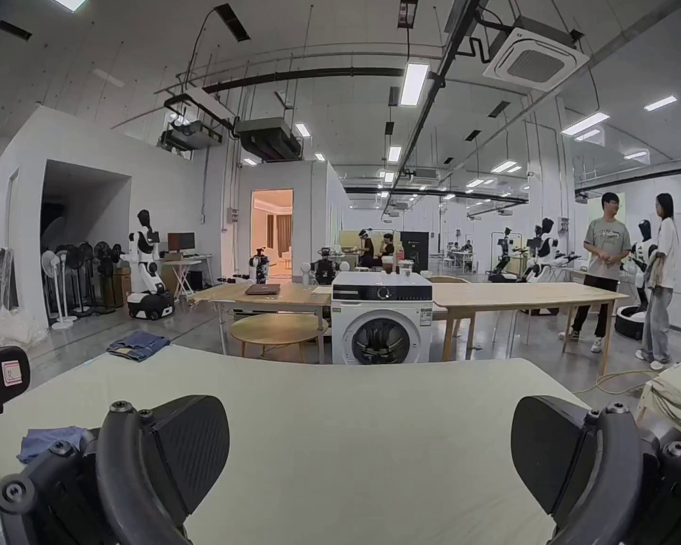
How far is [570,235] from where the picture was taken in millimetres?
4766

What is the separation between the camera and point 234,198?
6221 mm

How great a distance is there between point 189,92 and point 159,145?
2.454 metres

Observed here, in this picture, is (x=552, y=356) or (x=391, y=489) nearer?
(x=391, y=489)

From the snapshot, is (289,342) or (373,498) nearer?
(373,498)

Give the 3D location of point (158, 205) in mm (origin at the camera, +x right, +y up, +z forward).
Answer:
(-3766, 1347, 4595)

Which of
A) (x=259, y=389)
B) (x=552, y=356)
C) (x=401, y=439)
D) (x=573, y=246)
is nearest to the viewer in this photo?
(x=401, y=439)

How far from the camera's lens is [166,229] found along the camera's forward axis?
488.3 cm

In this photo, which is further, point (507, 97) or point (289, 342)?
point (507, 97)

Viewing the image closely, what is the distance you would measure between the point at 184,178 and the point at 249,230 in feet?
6.850

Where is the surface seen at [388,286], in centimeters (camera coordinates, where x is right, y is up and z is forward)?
(26.5, -7.8, 146.8)

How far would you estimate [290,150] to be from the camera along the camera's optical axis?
573.2 centimetres

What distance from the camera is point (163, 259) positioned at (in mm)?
4551

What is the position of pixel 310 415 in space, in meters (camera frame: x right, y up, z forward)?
(-0.099, -0.427, 0.728)

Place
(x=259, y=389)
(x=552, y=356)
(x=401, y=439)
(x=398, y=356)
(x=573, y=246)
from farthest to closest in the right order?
1. (x=573, y=246)
2. (x=552, y=356)
3. (x=398, y=356)
4. (x=259, y=389)
5. (x=401, y=439)

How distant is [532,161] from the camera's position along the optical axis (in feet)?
16.891

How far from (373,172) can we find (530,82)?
575.4cm

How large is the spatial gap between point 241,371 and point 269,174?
6.222m

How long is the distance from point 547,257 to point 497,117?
17.907ft

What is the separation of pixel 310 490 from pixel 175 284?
499.1 cm

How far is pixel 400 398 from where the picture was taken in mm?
816

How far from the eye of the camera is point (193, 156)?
563.8 centimetres

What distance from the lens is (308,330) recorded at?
1.948m
